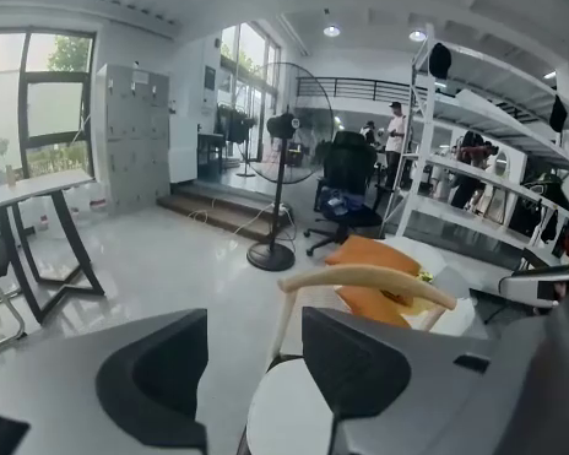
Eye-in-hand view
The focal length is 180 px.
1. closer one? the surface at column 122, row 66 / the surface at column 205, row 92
The surface at column 122, row 66.
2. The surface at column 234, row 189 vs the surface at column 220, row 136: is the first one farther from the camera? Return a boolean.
False
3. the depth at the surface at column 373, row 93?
6.66 m.
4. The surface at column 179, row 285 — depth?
1.24 m.
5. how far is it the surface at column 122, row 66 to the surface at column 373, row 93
8.84 m.
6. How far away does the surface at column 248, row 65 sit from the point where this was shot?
4.44 m.
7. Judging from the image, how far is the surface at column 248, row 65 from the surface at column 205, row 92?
2.50 m.
